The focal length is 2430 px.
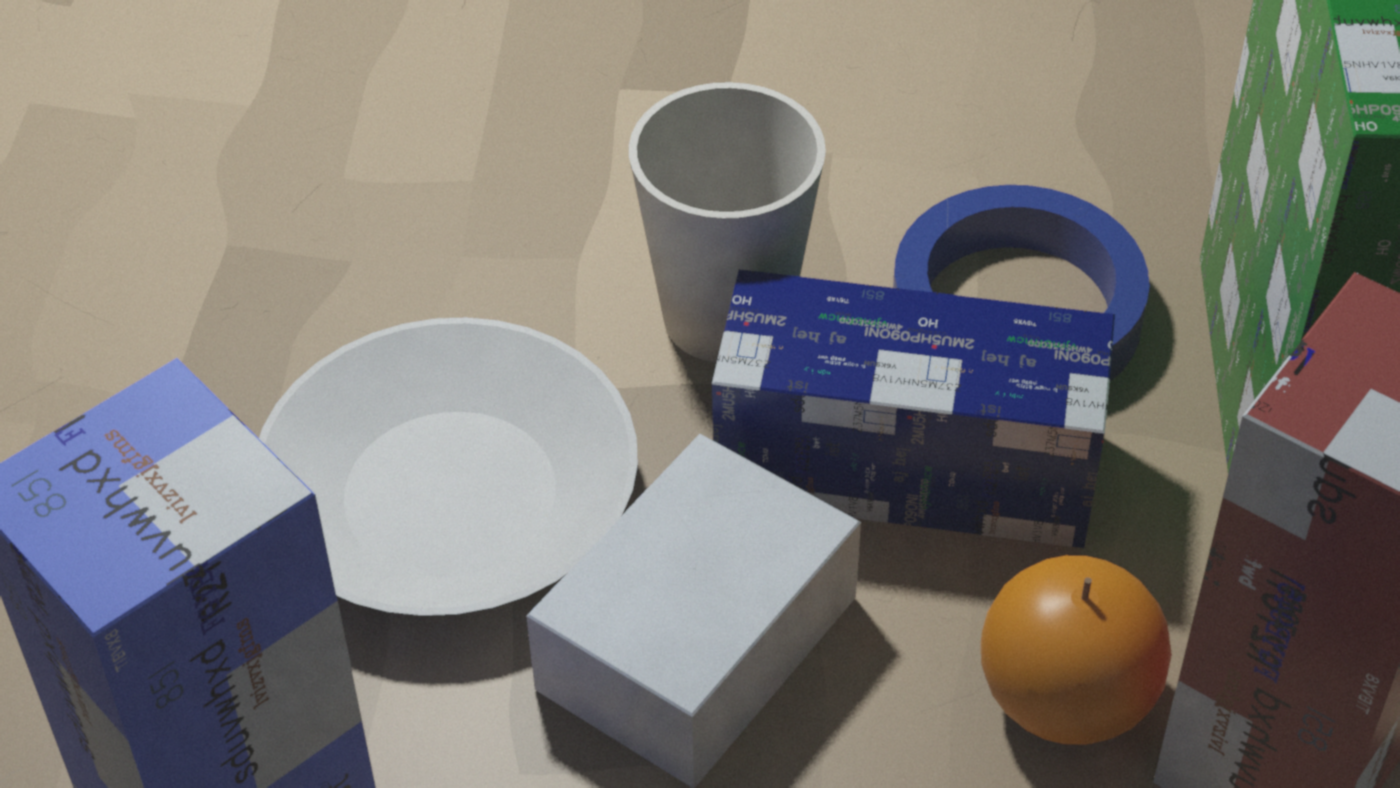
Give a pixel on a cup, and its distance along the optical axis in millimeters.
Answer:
(722,172), 979 millimeters

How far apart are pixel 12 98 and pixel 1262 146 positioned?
0.554 meters

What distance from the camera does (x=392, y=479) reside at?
0.939 meters

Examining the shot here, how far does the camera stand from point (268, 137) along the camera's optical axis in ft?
3.520

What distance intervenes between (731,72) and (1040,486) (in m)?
0.293

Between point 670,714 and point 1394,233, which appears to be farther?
point 670,714

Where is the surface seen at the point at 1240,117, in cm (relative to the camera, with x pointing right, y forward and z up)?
(20.7, 93.3, 10.6)

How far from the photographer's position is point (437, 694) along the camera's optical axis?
878 mm

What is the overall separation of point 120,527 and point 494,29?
49.8 cm

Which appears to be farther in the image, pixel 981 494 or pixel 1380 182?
pixel 981 494

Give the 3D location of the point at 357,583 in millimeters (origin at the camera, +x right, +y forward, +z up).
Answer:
(-125, 890, -69)

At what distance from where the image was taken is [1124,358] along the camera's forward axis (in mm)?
971

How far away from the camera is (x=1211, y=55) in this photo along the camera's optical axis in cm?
110.3

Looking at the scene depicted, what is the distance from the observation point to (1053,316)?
2.965 feet

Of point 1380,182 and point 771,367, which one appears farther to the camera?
point 771,367

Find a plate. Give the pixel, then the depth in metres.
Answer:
[456,462], 0.944 metres

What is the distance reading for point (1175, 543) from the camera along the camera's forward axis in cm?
92.0

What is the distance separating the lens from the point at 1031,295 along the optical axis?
39.59 inches

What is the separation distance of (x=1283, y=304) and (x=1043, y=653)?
14.8 cm
